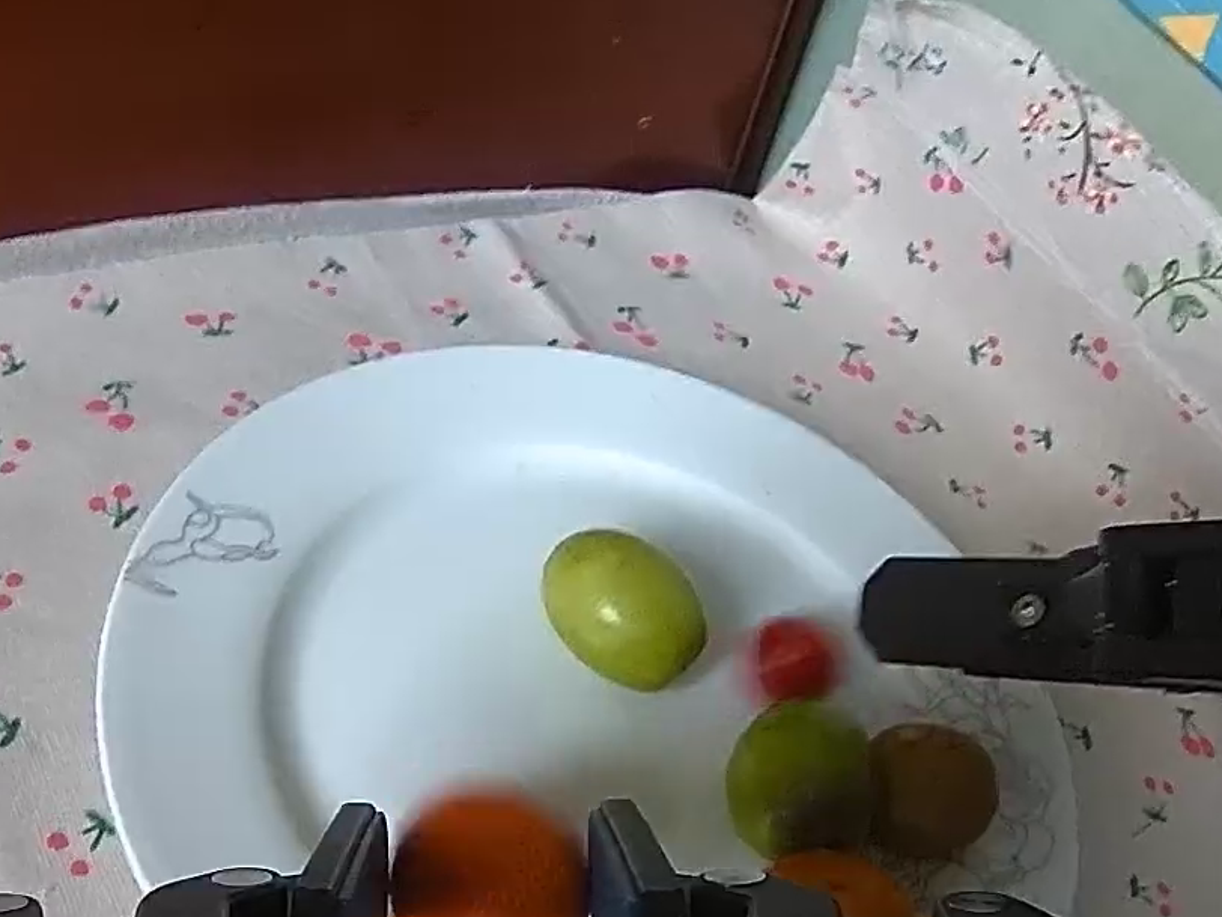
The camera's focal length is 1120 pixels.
Operator: Would lifting the plate at (343, 484) straight up in the picture leave it on the left side of the image?
Robot: yes
Operator: Would the cabinet at (72, 2) get closer to the centre if the camera's view shifted left?
Robot: yes
